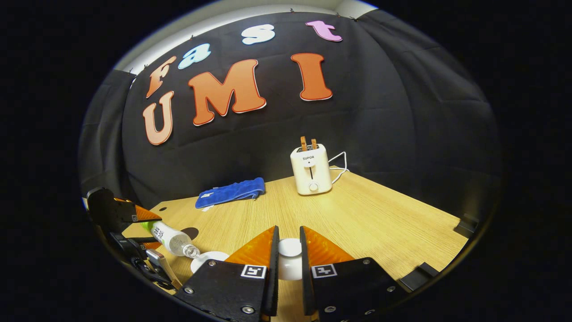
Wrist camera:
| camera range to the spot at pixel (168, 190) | 69.6 cm |
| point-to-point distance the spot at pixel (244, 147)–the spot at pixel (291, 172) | 29.4 cm |
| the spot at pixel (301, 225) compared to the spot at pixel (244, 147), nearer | The spot at pixel (301, 225) |
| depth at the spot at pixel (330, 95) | 65.9 cm |
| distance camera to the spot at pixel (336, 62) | 58.4 cm |
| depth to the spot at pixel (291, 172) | 79.0 cm |
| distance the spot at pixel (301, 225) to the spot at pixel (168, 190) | 89.0 cm |
